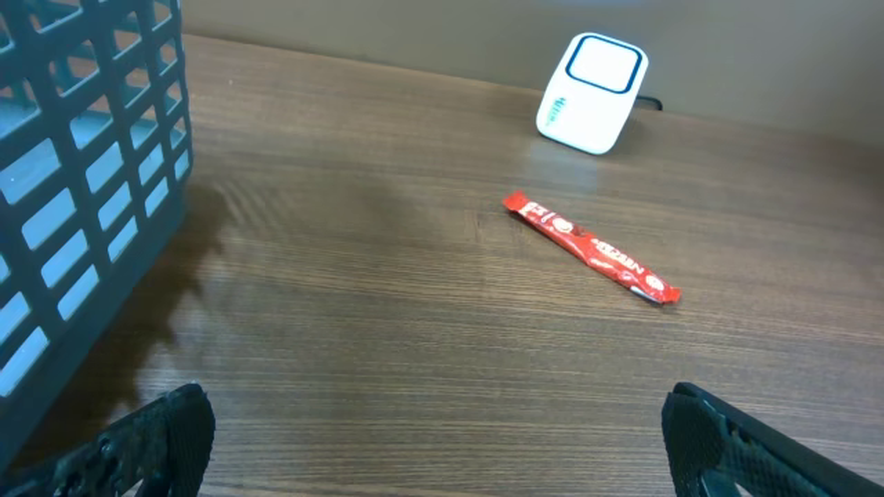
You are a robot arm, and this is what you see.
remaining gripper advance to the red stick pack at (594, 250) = 10 in.
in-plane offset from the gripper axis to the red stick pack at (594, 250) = Right: 5 in, down: 3 in.
